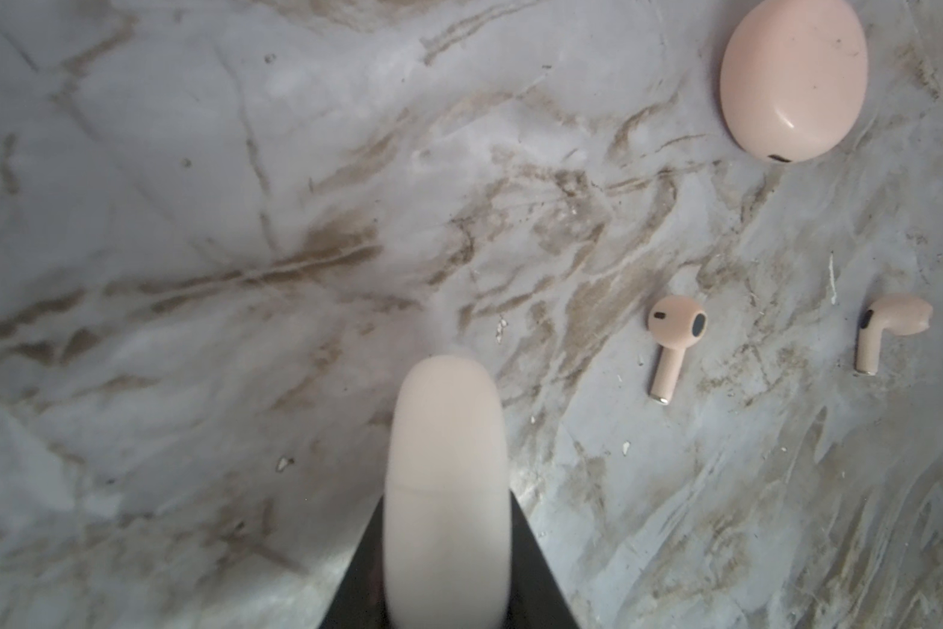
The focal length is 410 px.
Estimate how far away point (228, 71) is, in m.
0.091
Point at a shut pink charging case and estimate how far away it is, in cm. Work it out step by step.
Pixel: (794, 73)
Edges: (719, 74), (868, 74)
Size in the image = 868 - 719 = 149 px
True size: about 4.7 cm
Depth = focal length * true size / size in the image = 410 * 4.7 / 149 = 12.9 cm
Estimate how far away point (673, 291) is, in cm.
13.5
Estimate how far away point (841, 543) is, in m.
0.171
